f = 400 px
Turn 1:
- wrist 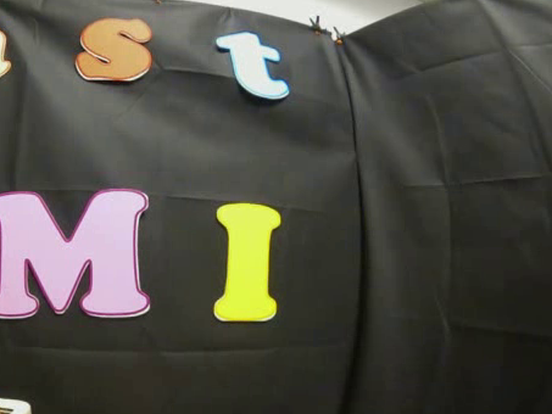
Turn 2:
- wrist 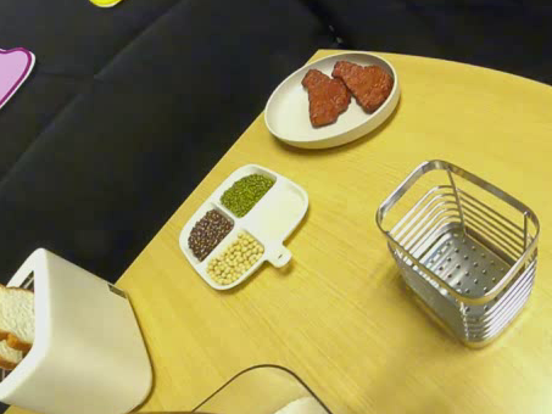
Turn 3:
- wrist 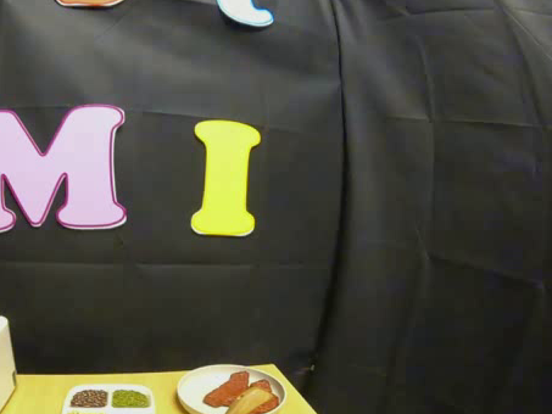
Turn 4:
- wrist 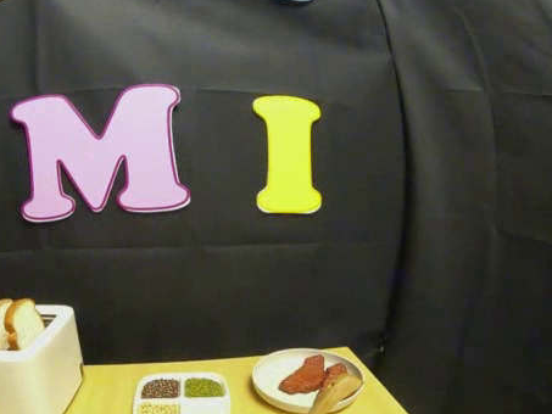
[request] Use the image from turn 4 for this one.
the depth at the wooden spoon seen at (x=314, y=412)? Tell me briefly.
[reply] Roughly 0.343 m.
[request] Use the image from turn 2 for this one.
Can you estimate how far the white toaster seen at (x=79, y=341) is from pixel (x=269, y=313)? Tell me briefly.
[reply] Somewhere around 0.193 m.
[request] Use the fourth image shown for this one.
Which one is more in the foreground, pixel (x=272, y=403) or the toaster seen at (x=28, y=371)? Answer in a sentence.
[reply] The toaster seen at (x=28, y=371) is nearer.
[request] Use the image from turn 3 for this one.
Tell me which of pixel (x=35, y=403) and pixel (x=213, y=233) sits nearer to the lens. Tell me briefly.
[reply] pixel (x=35, y=403)
